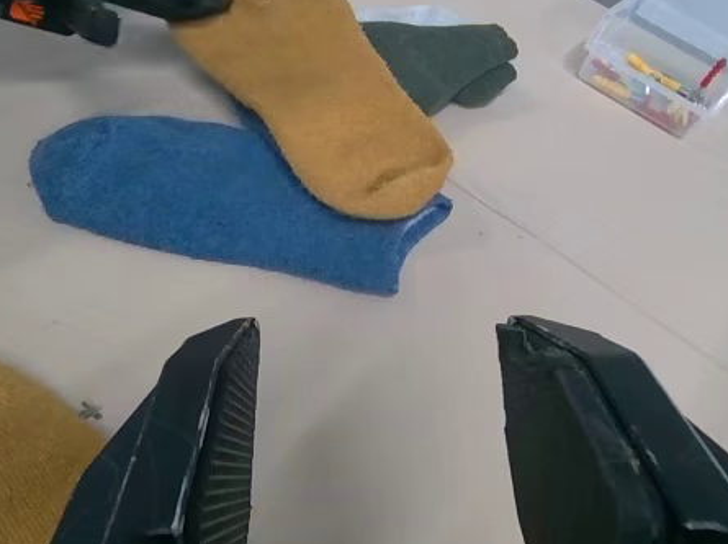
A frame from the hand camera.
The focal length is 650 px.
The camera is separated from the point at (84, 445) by 17 centimeters.
